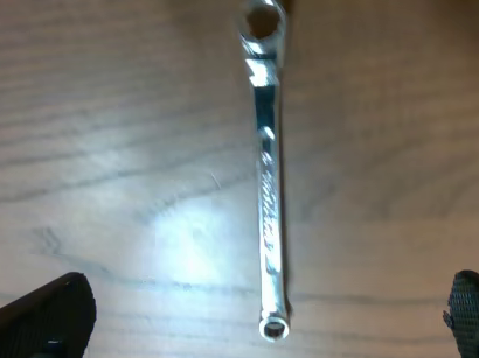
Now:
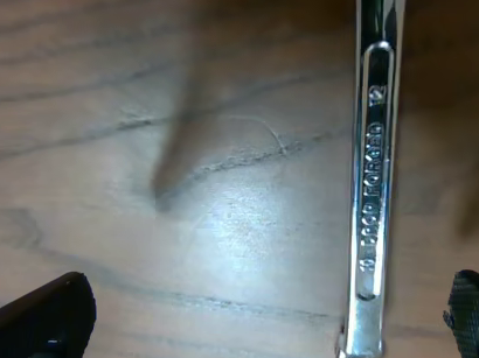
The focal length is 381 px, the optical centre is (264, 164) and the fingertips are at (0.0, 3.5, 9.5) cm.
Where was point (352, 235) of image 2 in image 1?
[260, 234]
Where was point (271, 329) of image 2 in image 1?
[217, 302]
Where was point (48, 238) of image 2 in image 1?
[64, 246]
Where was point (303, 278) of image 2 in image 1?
[236, 265]
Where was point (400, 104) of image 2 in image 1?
[282, 160]
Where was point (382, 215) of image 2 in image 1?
[276, 221]
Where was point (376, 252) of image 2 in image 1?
[274, 242]
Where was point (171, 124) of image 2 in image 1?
[149, 172]
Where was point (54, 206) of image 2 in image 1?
[69, 225]
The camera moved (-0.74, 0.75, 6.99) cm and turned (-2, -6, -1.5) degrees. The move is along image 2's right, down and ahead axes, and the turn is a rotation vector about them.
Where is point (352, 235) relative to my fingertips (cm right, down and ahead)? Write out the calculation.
Match in image 1: (260, 234)
Lens distortion: small
Without the rotation = (260, 234) rotated by (2, 6, 1.5) degrees = (298, 221)
Parallax in x = 298 − 352 = -54 px
Pixels from centre = 298 − 264 = 34 px
Depth = (focal length × move right − pixels from centre × move ahead) ÷ parallax = (381 × (-0.74) − 34 × 6.99) ÷ (-54) = (-281.94 − 237.66) ÷ (-54) = -519.6 ÷ (-54) = 9.6 cm
Right of the camera = (x − centre x) × depth ÷ focal length = (352 − 264) × 9.6 ÷ 381 = 2.2 cm
Down from the camera = (y − centre y) × depth ÷ focal length = (235 − 164) × 9.6 ÷ 381 = 1.8 cm
Offset = (right, down, depth) − fingertips = (2.2, 1.8, 9.6) − (0.0, 3.5, 9.5) = (2.2, -1.7, 0.1) cm
Between the fingers? maybe
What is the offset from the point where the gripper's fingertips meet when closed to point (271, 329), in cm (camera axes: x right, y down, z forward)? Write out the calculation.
Match in image 1: (217, 302)
Lens distortion: small
Without the rotation = (217, 302) rotated by (2, 6, 1.5) degrees = (254, 285)
Parallax in y = 285 − 329 = -44 px
Pixels from centre = 285 − 164 = 121 px
Depth = (focal length × move down − pixels from centre × move ahead) ÷ parallax = (381 × 0.75 − 121 × 6.99) ÷ (-44) = (285.75 − 845.79) ÷ (-44) = -560.04 ÷ (-44) = 12.7 cm
Right of the camera = (x − centre x) × depth ÷ focal length = (271 − 264) × 12.7 ÷ 381 = 0.2 cm
Down from the camera = (y − centre y) × depth ÷ focal length = (329 − 164) × 12.7 ÷ 381 = 5.5 cm
Offset = (right, down, depth) − fingertips = (0.2, 5.5, 12.7) − (0.0, 3.5, 9.5) = (0.2, 2.0, 3.2) cm
Between the fingers? no
